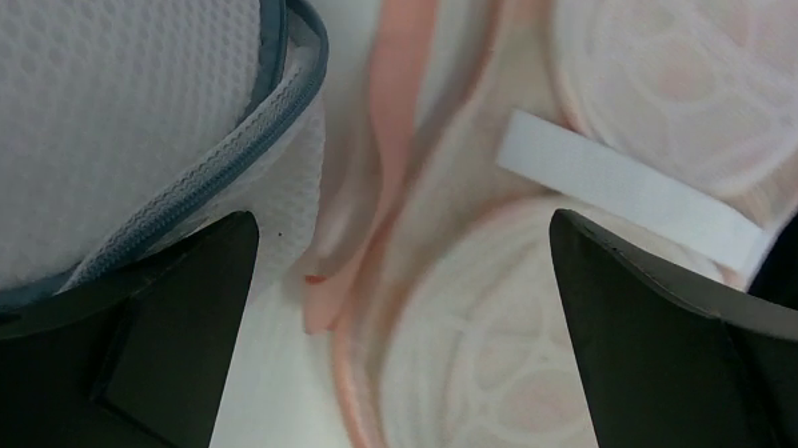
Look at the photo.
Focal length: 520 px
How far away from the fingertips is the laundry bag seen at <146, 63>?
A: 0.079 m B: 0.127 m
A
